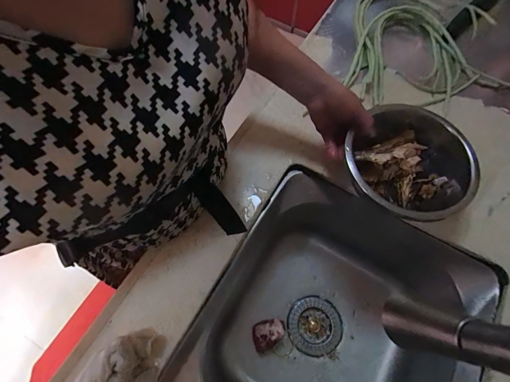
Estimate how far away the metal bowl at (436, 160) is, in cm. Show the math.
Opposite edges: (345, 163), (479, 163)
Actual size ≈ 20.3 cm
Apparent size = 479 - 345 = 134 px
Focal length ≈ 310 px
Depth = focal length × actual size / apparent size = 310 × 20.3 / 134 = 47.0 cm
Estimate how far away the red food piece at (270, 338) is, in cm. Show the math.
Opposite edges: (264, 319), (264, 354)
Actual size ≈ 6.5 cm
Apparent size = 354 - 319 = 35 px
Depth = focal length × actual size / apparent size = 310 × 6.5 / 35 = 57.6 cm
